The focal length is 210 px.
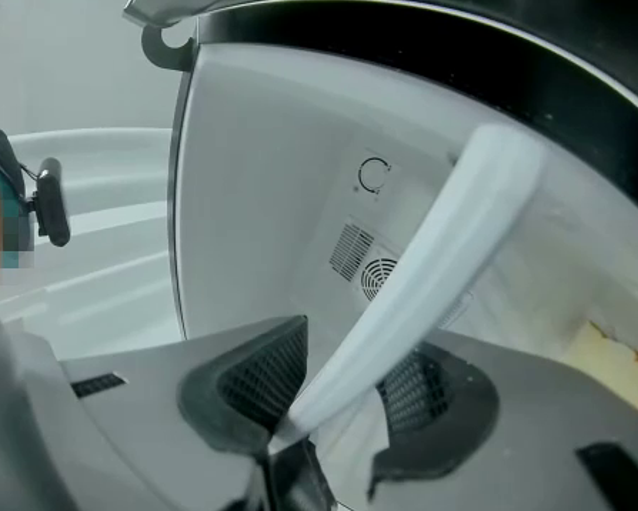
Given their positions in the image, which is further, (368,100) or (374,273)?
(374,273)

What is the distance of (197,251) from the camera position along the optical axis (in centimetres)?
19.5

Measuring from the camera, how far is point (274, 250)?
11.23 inches

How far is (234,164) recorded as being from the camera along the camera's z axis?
16.3 cm

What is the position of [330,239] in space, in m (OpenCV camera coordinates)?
(0.017, -0.025, 0.329)

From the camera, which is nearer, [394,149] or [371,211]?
[394,149]

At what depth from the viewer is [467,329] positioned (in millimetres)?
238

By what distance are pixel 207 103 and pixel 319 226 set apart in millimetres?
230

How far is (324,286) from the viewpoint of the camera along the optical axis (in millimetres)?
370

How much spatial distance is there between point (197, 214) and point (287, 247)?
0.485 feet

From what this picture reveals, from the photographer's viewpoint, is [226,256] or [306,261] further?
[306,261]

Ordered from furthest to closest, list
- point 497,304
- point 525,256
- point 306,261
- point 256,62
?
1. point 306,261
2. point 497,304
3. point 525,256
4. point 256,62

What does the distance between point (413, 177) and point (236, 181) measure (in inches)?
7.47

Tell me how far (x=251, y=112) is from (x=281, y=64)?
0.096 m

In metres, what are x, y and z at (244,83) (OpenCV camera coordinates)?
(-0.054, -0.114, 0.117)

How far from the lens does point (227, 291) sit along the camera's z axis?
0.876ft

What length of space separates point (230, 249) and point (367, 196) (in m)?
0.177

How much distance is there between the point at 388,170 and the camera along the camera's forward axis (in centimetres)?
23.8

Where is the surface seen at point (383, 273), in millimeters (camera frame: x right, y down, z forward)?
(87, 26, 289)

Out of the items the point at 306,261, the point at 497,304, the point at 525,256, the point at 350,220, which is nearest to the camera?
the point at 525,256

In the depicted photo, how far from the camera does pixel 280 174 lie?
207mm

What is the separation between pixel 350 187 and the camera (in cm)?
27.8

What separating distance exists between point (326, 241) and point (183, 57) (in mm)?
282
